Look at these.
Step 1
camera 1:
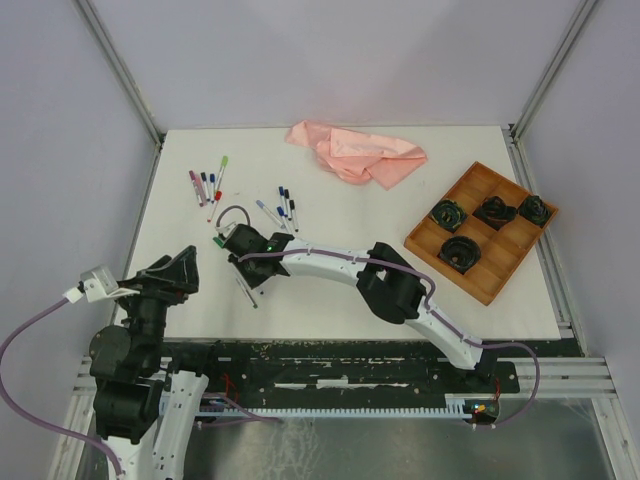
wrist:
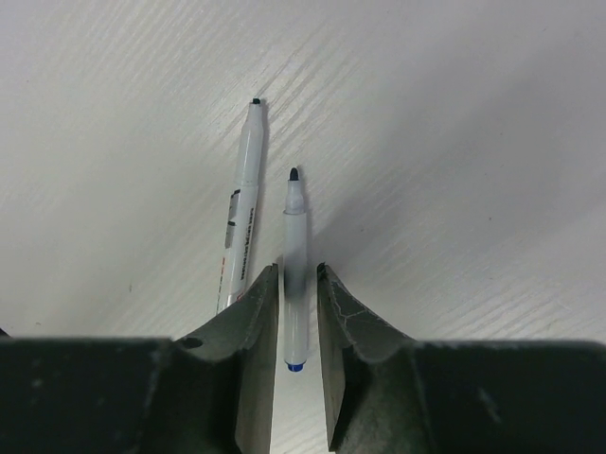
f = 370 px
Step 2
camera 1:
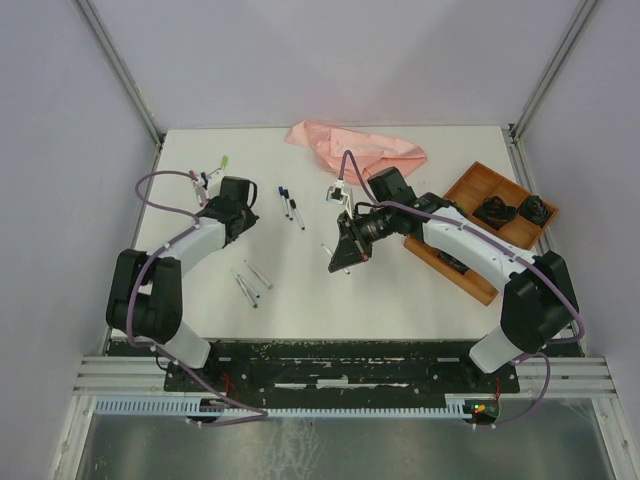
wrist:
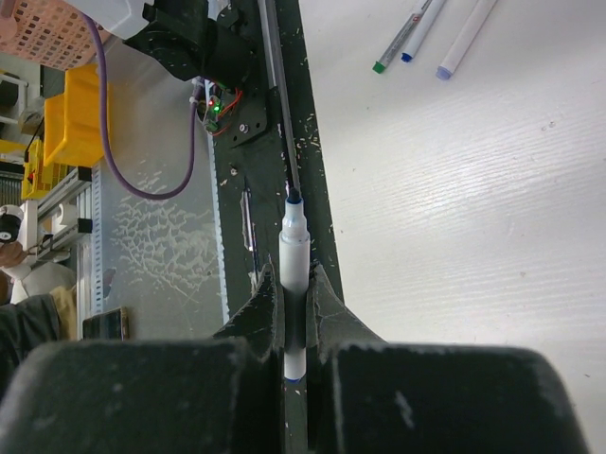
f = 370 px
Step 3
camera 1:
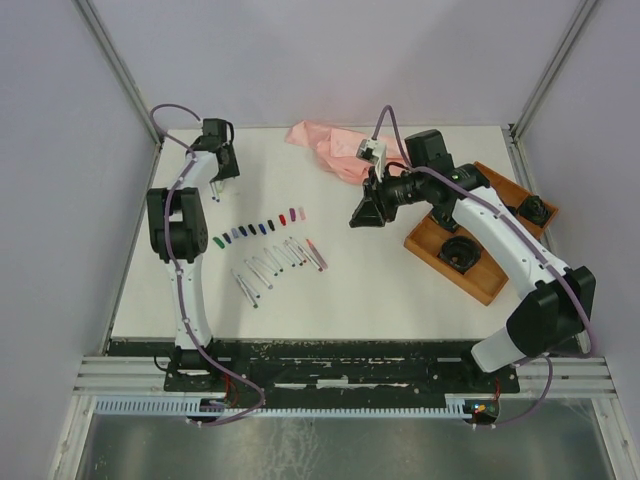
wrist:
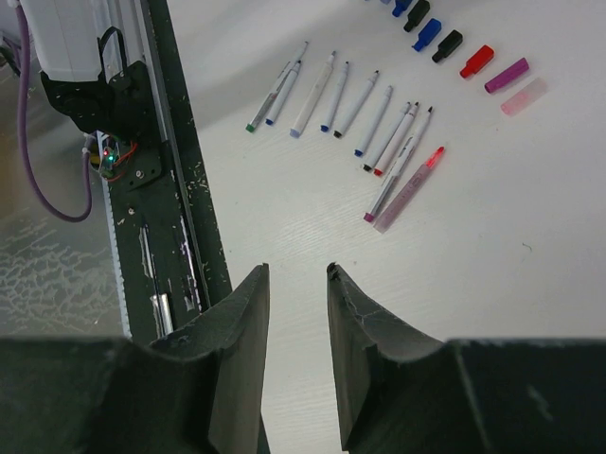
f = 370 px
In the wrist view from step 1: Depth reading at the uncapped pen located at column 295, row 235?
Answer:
around 0.143m
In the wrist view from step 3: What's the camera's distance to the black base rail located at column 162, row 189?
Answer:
around 0.499m
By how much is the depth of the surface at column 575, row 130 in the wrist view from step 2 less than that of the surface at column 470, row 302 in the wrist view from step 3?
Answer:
0.098m
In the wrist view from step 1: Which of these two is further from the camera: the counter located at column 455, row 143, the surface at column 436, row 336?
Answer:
the surface at column 436, row 336
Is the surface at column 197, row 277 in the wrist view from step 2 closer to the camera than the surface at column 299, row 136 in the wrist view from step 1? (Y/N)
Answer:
N
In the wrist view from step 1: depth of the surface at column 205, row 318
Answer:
around 0.167m
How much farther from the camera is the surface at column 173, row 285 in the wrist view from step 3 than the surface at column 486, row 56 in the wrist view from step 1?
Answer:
0.351m
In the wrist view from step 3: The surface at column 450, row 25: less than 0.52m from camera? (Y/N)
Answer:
Y
